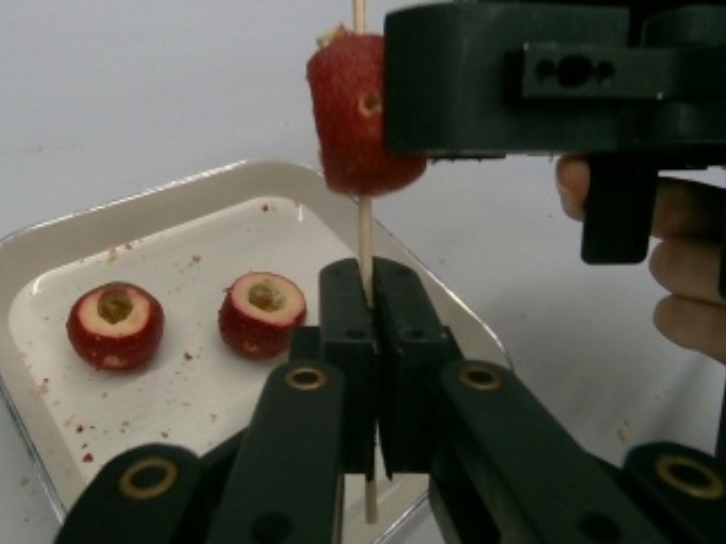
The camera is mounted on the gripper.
- Across, is the red fruit located at (114, 323) bigger than 6 cm?
A. No
B. Yes
- A.
- So how far away from us is the white tray in this picture?
A. 69.7 cm
B. 39.5 cm
C. 22.4 cm
D. 123.0 cm
- C.
- how far away is the red fruit located at (114, 323) from the white tray located at (250, 216)
A. 2.6 cm
B. 4.7 cm
C. 8.7 cm
- C.
